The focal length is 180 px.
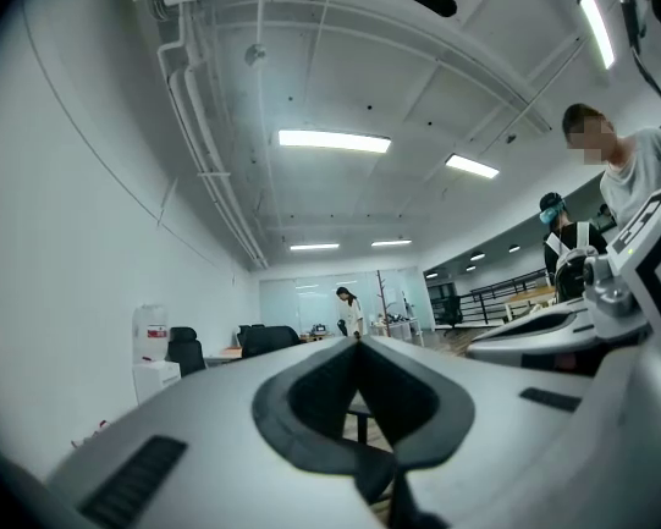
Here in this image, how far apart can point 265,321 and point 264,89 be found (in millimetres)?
4522

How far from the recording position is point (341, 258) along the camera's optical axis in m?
5.223

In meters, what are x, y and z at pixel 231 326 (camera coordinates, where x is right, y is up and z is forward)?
(-1.773, -1.121, 3.106)

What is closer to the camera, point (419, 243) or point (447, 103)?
point (447, 103)

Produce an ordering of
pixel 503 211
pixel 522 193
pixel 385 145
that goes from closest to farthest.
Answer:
pixel 385 145 → pixel 522 193 → pixel 503 211

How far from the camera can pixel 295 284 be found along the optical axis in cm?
485.1

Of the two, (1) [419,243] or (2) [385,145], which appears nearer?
(2) [385,145]

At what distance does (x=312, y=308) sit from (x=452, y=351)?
10.982 ft

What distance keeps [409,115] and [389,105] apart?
373 mm

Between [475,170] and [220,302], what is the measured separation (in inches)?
172.01

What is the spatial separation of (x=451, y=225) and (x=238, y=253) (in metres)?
5.284

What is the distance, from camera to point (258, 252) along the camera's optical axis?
3.747m

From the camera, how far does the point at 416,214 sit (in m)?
4.793

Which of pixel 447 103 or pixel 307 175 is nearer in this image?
pixel 447 103

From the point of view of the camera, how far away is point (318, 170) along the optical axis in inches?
115.84

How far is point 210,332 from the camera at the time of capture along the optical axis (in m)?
2.358

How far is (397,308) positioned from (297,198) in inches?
153.82

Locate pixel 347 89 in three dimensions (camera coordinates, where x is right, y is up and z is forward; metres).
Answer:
(0.133, 2.009, 1.589)

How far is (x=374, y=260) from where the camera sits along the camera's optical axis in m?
5.312

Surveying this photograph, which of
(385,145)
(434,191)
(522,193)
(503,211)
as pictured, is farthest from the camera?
(434,191)

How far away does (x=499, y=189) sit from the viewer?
274.1 centimetres

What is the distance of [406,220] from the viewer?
5007mm

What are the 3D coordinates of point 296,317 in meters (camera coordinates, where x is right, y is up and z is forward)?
(-0.867, -1.320, 4.593)
